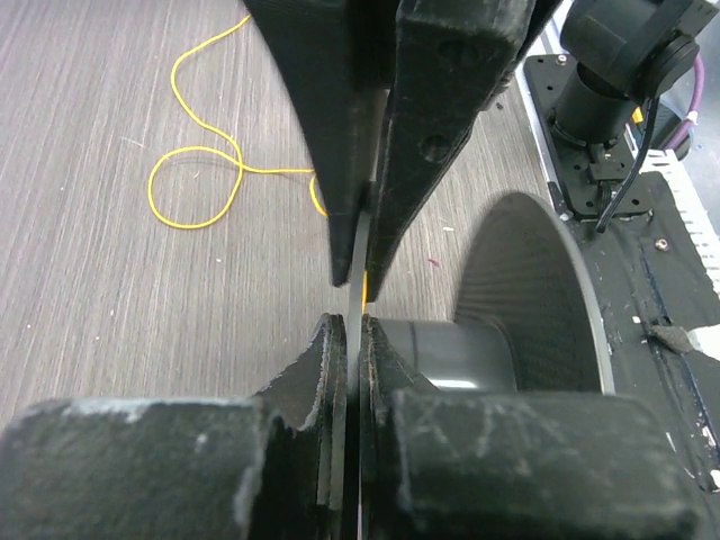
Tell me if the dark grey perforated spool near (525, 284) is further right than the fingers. Yes.
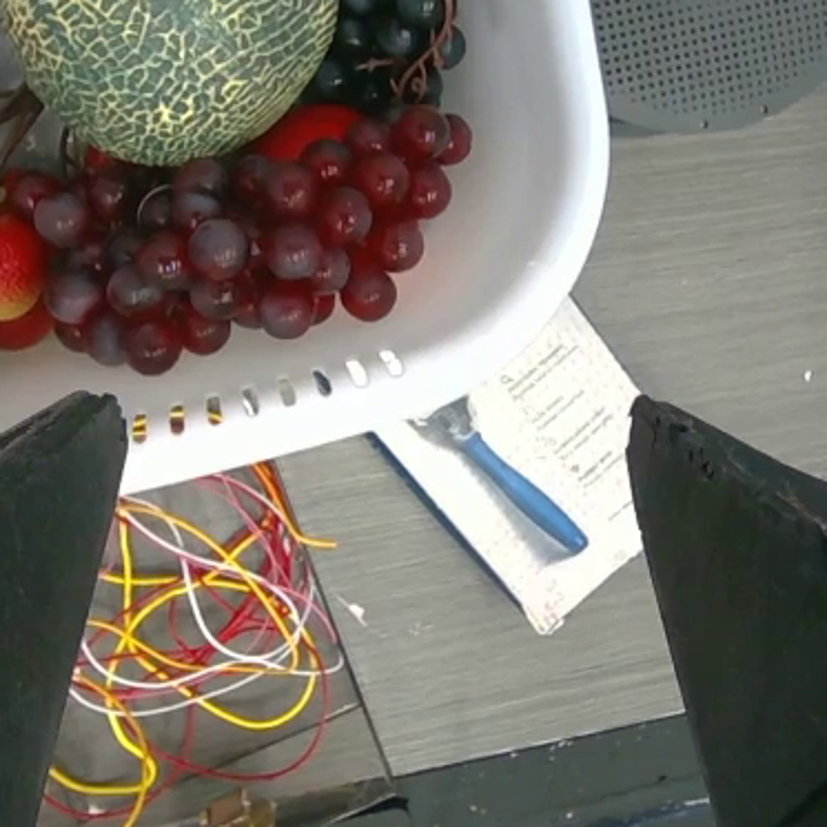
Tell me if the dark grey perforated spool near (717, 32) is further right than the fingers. Yes.
